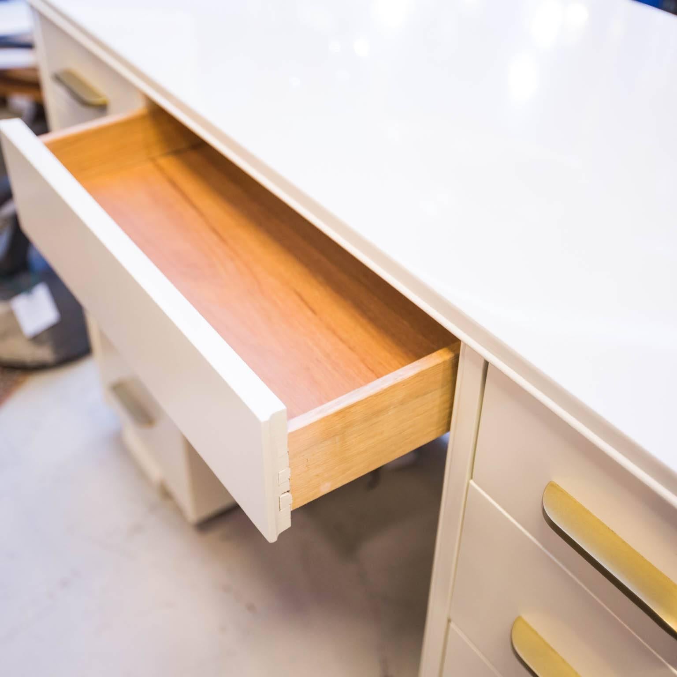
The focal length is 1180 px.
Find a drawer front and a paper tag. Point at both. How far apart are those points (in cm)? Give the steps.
Drawer front: pixel (87, 69), depth ≈ 181.5 cm
Paper tag: pixel (35, 310), depth ≈ 248.1 cm
Offset across the image ≈ 43.2 cm
Depth offset = 248.1 − 181.5 = 66.6 cm
Distance = √(offset across the image² + depth offset²) = √(43.2² + 66.6²) = 79.4 cm
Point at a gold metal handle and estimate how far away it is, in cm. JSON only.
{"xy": [81, 89], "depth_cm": 182.2}
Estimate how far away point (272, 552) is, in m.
2.02
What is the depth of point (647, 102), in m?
1.54
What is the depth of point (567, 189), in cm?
138.7
